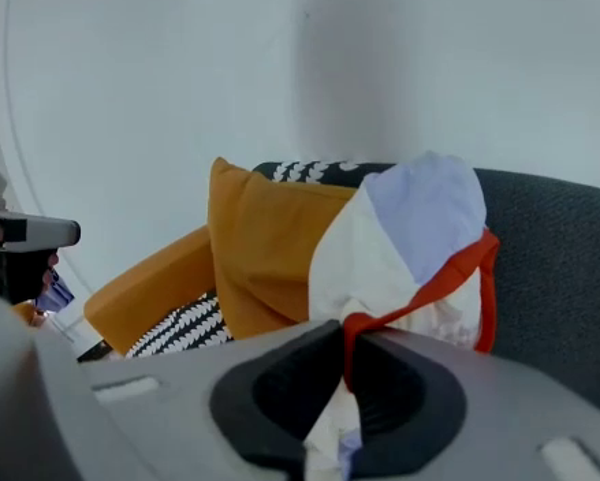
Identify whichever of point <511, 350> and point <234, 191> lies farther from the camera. point <234, 191>
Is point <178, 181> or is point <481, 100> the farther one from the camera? point <178, 181>
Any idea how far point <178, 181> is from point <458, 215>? 1225 mm
